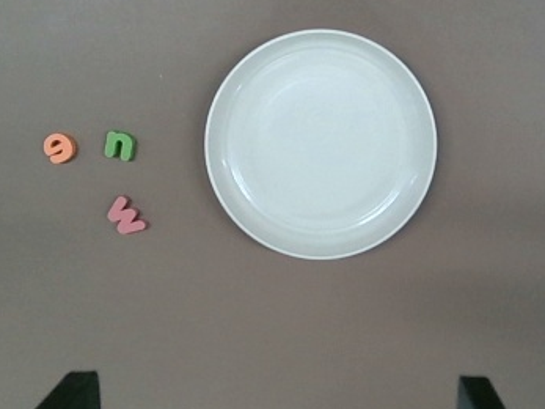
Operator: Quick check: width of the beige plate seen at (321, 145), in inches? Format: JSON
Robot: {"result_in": 7.9}
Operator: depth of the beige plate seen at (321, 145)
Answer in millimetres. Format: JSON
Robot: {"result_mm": 538}
